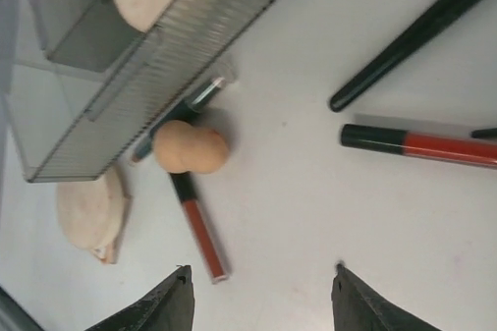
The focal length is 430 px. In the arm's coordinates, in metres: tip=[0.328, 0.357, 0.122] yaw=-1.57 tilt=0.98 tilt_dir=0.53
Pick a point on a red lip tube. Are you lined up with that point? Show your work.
Red lip tube: at (398, 142)
Spot straight below the gripper: (385, 242)
Gap right in the picture ≈ 0.010 m
Gap up in the picture ≈ 0.054 m
Picture right, in the arm's axes = (cos(yaw), sin(yaw)) = (cos(-1.57), sin(-1.57)) = (0.001, -1.000)
Picture up, in the arm's axes = (-sin(yaw), cos(yaw)) = (1.000, 0.001)
Move = gap right × picture right + gap up × picture up = 0.010 × (0.001, -1.000) + 0.054 × (1.000, 0.001) = (0.054, -0.010) m
New position = tip + move = (0.328, 0.357) + (0.054, -0.010) = (0.382, 0.347) m
Distance to move = √(0.054² + (-0.010)²) = 0.055 m
Lined up (within 0.02 m)? 0.055 ≥ 0.02, so no
